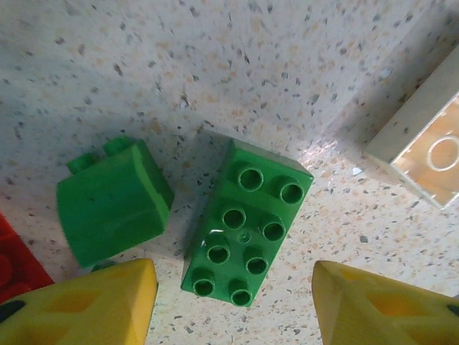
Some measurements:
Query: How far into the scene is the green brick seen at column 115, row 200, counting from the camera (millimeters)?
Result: 93
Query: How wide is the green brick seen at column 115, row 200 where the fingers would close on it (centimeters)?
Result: 3.8
